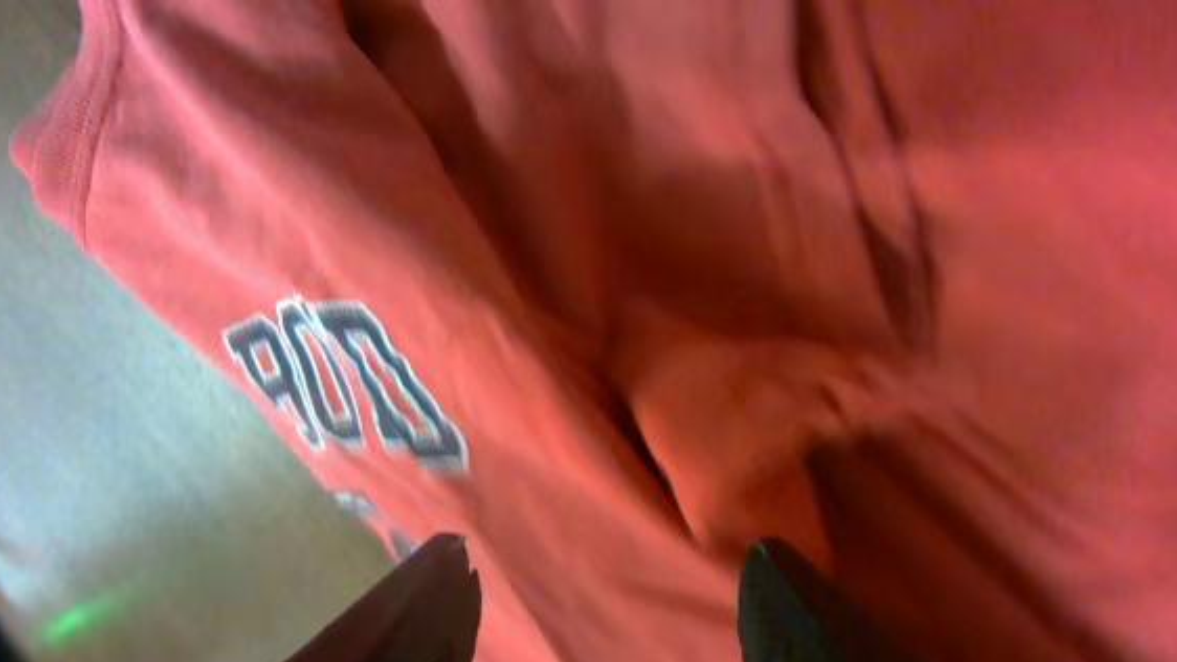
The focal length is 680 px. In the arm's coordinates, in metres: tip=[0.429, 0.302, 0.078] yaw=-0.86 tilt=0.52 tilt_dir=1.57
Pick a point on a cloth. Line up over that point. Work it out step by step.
Cloth: pixel (664, 279)
Going straight down, the gripper lands at: (677, 547)
Offset right in the picture: about -0.016 m
Offset up in the picture: about 0.051 m
Picture right, in the arm's axes = (cos(yaw), sin(yaw)) = (cos(-0.86), sin(-0.86)) = (0.652, -0.758)
Picture up, in the arm's axes = (-sin(yaw), cos(yaw)) = (0.758, 0.652)
Move = offset right * picture right + offset up * picture up = -0.016 * (0.652, -0.758) + 0.051 * (0.758, 0.652) = (0.028, 0.045) m
New position = tip + move = (0.429, 0.302) + (0.028, 0.045) = (0.457, 0.347) m
Length of the move = sqrt(0.028^2 + 0.045^2) = 0.053 m
Lined up before moving (within 0.02 m)? 0.053 >= 0.02, so no
